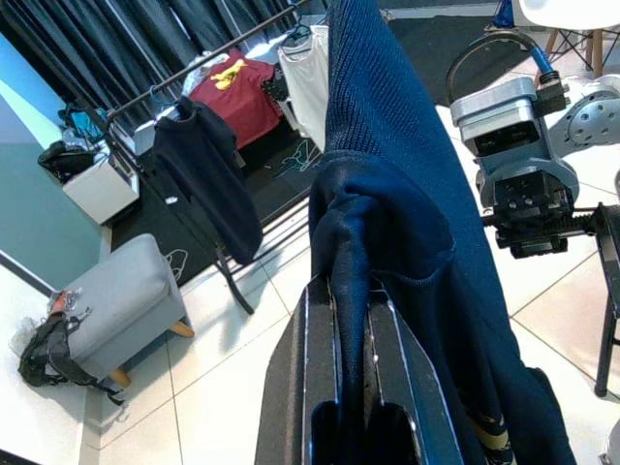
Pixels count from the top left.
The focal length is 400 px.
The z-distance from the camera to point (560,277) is 41.8 in.
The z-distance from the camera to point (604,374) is 33.0 in.
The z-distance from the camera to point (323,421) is 2.5 in.
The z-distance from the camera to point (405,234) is 3.8 in.
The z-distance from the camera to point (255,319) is 54.8 in.
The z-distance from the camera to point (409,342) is 2.9 in.
